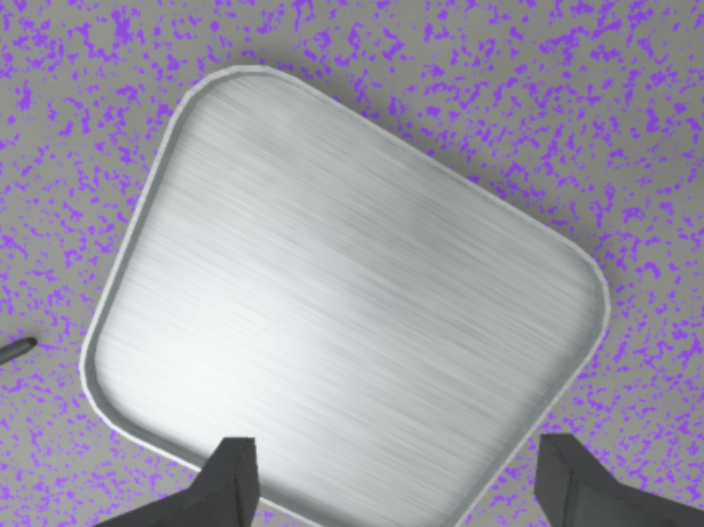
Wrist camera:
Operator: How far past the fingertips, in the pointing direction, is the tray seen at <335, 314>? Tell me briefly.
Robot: That'd be 9.8 centimeters.
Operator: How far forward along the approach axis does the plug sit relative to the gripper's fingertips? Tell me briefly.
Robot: Around 10.0 centimeters to go.
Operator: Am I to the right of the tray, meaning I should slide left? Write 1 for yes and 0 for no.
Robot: 1
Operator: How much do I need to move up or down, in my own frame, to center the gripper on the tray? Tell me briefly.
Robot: Just 1.7 centimeters up.
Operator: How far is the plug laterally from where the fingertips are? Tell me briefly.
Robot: Close to 19.9 centimeters to the left.
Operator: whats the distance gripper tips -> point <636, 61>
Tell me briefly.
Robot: That's about 19.4 centimeters.
